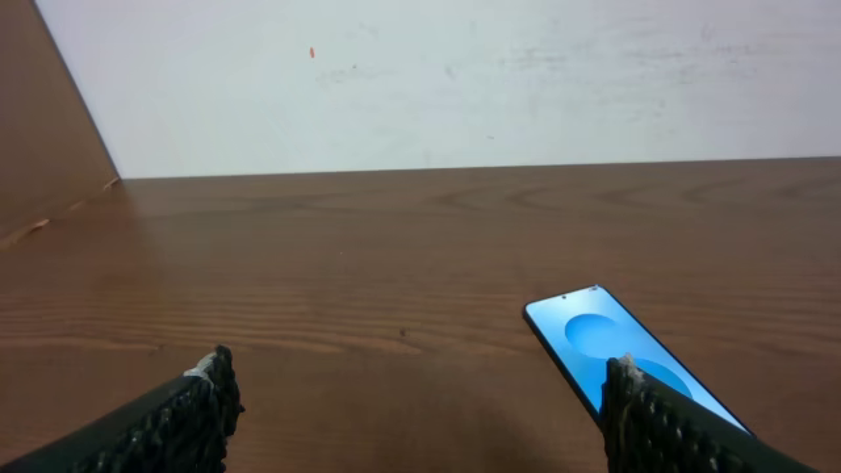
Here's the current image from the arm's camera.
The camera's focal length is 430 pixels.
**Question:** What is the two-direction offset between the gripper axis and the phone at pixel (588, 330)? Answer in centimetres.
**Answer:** right by 12.2, down by 12.9

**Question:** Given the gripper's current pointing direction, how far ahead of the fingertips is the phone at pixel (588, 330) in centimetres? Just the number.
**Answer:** 18.2

